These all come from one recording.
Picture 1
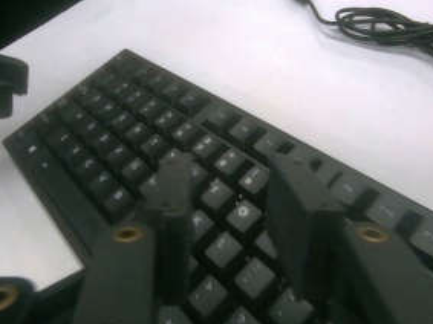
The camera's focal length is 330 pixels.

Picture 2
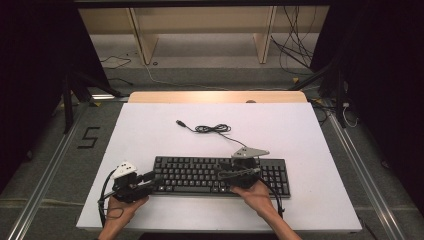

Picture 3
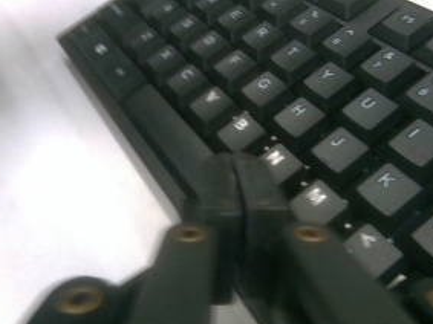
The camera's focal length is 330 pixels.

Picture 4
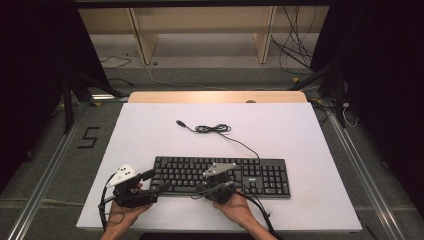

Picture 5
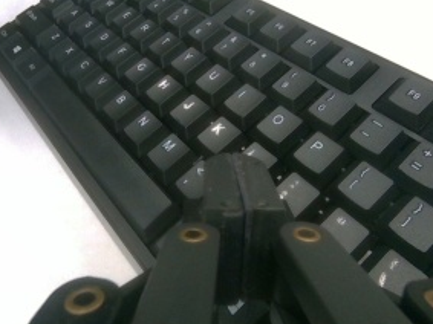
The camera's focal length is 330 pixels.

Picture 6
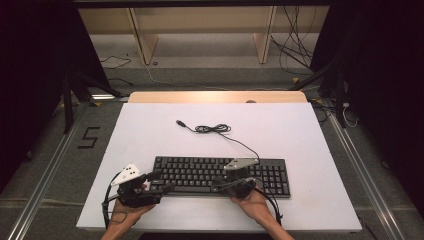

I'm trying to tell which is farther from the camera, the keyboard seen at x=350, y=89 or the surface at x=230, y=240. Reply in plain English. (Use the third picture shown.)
I'd go with the keyboard seen at x=350, y=89.
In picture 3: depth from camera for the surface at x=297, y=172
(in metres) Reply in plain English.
The surface at x=297, y=172 sits about 0.111 metres away.
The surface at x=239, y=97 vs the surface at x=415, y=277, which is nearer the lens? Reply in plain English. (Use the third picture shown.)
I'd say the surface at x=415, y=277.
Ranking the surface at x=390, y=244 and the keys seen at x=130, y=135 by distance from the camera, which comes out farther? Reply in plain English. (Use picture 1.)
I think the keys seen at x=130, y=135.
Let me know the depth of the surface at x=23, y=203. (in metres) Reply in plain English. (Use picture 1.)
I'd estimate 0.223 metres.
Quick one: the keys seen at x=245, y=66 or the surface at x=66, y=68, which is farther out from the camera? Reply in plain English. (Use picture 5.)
That's the surface at x=66, y=68.
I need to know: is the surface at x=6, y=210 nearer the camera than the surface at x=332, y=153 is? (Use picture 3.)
No
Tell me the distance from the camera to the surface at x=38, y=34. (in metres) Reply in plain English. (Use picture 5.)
Approximately 0.195 metres.
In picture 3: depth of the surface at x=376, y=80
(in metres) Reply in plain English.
The depth is 0.123 metres.
